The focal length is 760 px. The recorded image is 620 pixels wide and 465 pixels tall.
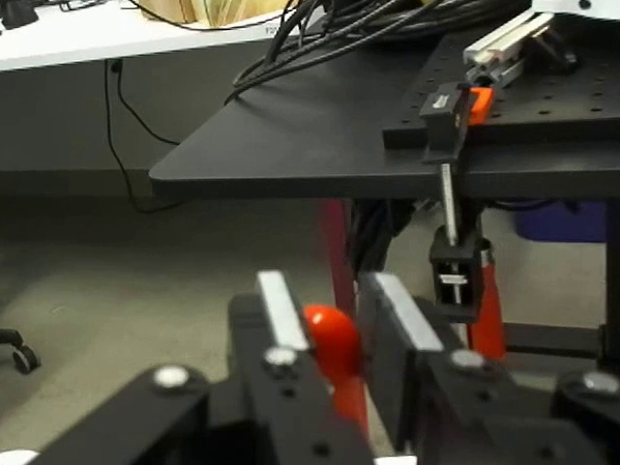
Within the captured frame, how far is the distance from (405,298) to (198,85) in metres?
2.224

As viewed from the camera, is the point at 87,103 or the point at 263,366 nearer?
the point at 263,366

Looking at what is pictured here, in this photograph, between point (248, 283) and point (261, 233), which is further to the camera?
point (261, 233)

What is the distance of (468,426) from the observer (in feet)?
0.369

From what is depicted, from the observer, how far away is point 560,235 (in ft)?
6.300

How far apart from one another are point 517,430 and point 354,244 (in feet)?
1.589

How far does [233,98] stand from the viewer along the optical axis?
0.636 meters

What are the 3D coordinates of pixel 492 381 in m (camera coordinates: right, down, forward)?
(0.029, 0.024, 0.129)

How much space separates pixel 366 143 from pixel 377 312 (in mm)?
342

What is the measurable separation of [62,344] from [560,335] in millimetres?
1128

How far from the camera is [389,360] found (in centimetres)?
15.2

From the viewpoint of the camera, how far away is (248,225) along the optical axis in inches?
88.71

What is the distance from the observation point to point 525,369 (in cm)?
148.9

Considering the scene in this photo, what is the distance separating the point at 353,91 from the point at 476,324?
0.670 ft

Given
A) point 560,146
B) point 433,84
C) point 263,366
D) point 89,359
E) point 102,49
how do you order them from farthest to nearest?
point 89,359, point 102,49, point 433,84, point 560,146, point 263,366

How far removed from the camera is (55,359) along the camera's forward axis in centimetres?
178.2

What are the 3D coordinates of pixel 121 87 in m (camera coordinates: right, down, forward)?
(-0.607, -0.470, 2.395)

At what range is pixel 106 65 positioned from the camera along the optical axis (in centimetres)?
237.0

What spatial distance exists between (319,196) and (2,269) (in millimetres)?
2071

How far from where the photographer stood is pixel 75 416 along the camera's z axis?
157.9 cm

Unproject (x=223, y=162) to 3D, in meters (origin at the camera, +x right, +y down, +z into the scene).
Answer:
(-0.059, -0.047, 0.508)

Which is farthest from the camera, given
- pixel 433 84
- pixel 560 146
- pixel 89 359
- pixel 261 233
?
pixel 261 233

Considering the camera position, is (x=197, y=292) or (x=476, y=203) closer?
(x=476, y=203)
